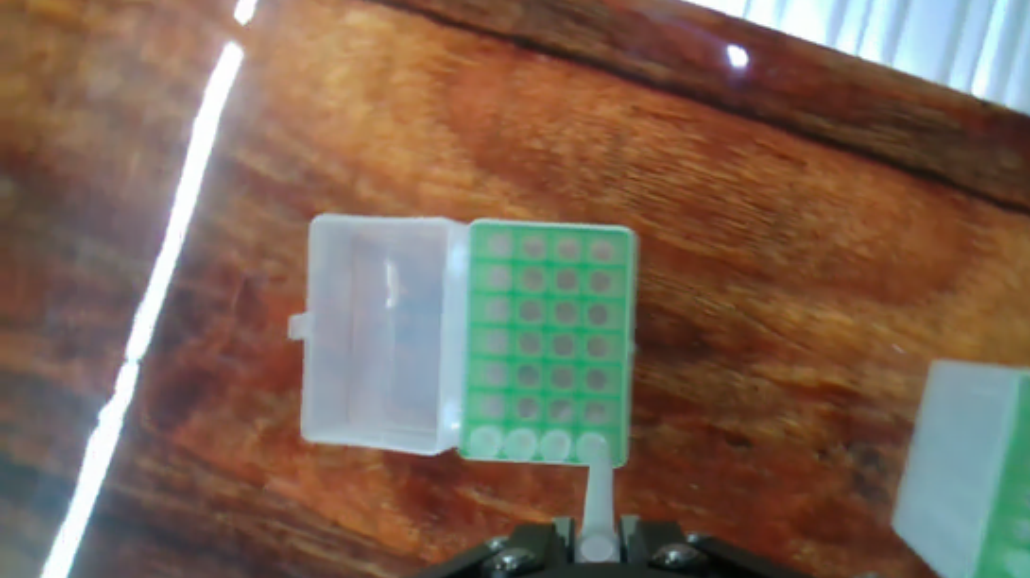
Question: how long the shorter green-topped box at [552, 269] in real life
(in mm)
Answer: 122

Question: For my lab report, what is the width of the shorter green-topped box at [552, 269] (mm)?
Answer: 85

